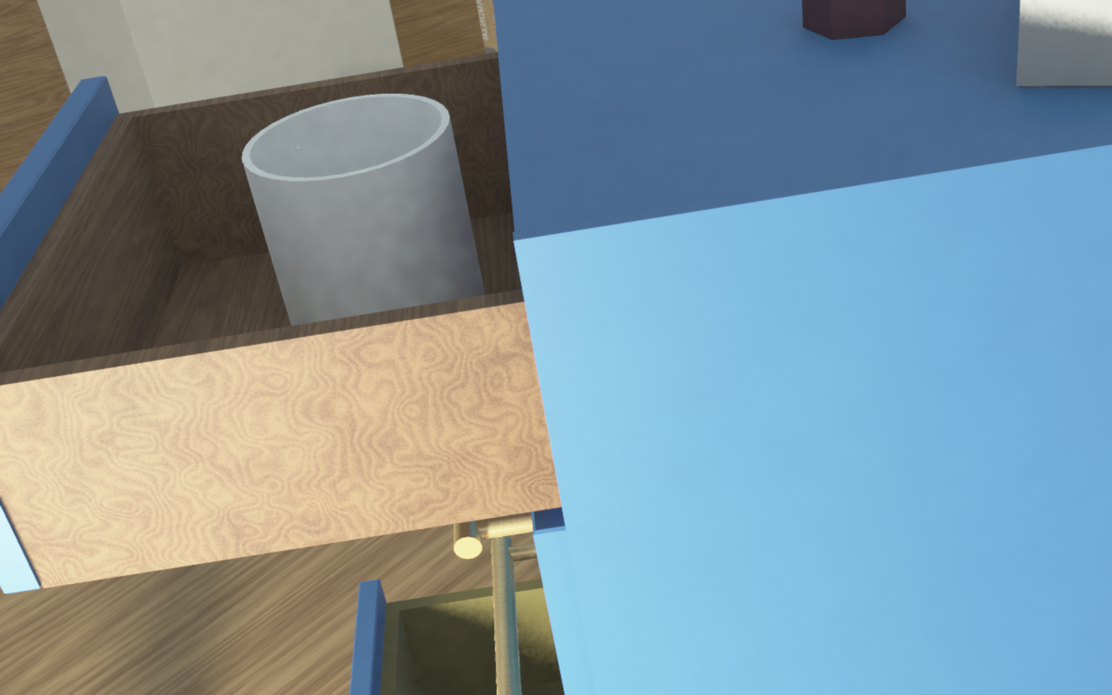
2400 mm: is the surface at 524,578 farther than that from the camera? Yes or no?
No
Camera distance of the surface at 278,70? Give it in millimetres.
About 3120 mm
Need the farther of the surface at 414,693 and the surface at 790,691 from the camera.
The surface at 414,693
